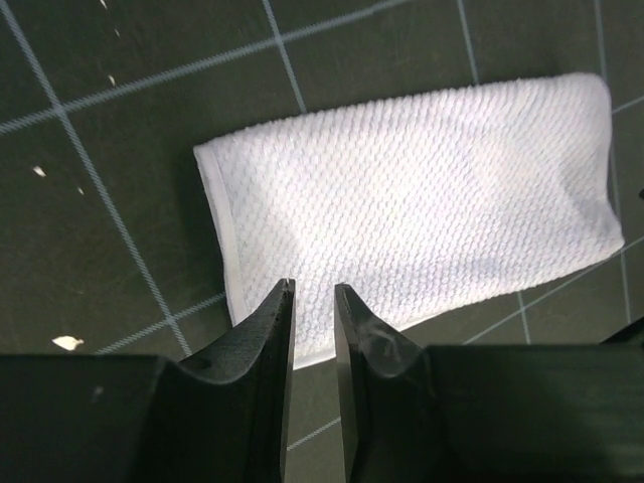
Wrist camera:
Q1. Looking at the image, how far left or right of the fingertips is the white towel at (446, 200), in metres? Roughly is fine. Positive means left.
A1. -0.07

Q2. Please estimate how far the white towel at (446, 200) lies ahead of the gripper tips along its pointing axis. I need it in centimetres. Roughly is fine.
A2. 8

